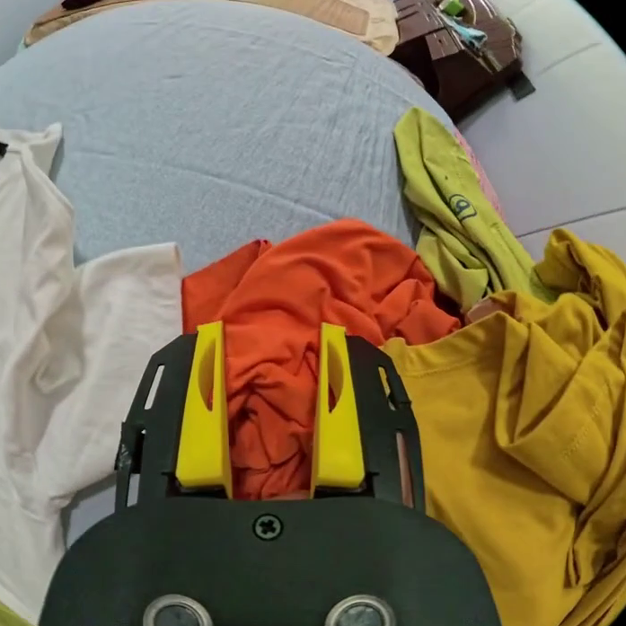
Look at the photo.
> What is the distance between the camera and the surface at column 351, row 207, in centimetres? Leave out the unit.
24.1
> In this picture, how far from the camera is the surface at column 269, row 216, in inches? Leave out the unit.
8.3
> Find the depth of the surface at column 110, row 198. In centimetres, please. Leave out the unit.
16.2
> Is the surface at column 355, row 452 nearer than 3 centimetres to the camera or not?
No.
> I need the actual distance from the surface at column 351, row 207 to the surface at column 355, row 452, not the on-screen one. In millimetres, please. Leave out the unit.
229
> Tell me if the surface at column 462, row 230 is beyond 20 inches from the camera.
No.
